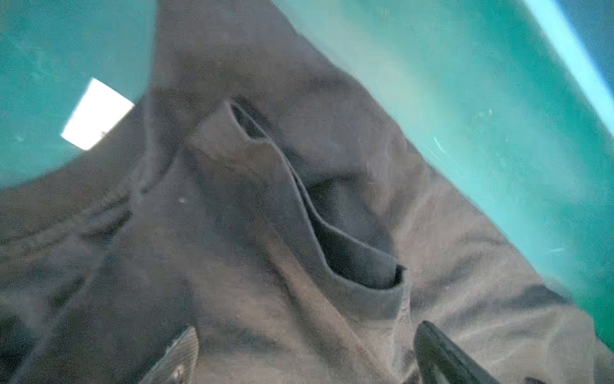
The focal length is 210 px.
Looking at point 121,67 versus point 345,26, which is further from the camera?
point 345,26

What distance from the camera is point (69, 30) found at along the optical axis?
0.328ft

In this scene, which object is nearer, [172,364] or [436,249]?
[172,364]

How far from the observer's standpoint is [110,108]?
105mm

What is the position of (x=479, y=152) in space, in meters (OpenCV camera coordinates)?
(0.144, -0.036, 0.176)

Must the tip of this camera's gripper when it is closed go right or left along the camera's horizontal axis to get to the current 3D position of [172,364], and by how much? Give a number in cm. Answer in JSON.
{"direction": "left", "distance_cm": 4.5}

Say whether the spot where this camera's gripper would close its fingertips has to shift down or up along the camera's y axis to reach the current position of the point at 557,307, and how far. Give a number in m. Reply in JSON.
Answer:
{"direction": "down", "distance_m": 0.044}

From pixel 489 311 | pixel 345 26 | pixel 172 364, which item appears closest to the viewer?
pixel 172 364

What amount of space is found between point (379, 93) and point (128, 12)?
0.473ft

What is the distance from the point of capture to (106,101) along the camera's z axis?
105 millimetres

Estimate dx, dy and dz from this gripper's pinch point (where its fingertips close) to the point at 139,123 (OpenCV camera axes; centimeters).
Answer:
(-8.2, -8.7, 1.4)

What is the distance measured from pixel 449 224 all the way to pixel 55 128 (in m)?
0.244

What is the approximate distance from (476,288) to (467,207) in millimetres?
64

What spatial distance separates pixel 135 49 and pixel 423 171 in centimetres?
18.3

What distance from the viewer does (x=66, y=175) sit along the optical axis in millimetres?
102

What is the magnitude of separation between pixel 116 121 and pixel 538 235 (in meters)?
0.338

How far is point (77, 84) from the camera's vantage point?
10.2cm

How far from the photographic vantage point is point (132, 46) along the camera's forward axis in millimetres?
106

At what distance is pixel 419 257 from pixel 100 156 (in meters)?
0.201

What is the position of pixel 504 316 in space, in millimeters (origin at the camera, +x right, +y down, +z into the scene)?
(176, 96, 188)

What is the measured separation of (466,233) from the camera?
17.2 cm

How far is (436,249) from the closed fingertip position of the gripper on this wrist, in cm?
12.4

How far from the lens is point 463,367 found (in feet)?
0.214

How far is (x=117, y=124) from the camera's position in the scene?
10.6 centimetres

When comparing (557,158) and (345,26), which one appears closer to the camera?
(345,26)

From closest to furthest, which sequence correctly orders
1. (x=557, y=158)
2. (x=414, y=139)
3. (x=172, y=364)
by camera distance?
(x=172, y=364) < (x=414, y=139) < (x=557, y=158)

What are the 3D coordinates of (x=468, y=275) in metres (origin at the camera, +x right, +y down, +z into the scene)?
(0.132, 0.057, 0.173)
